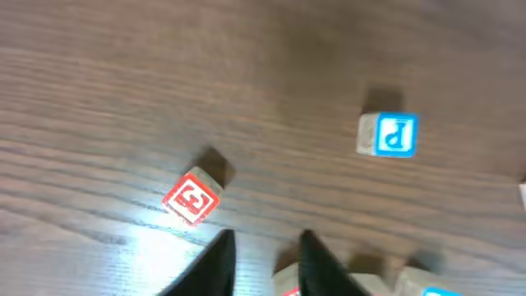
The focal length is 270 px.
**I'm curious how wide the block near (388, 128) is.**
about 4.0 centimetres

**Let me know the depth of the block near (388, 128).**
about 18.4 centimetres

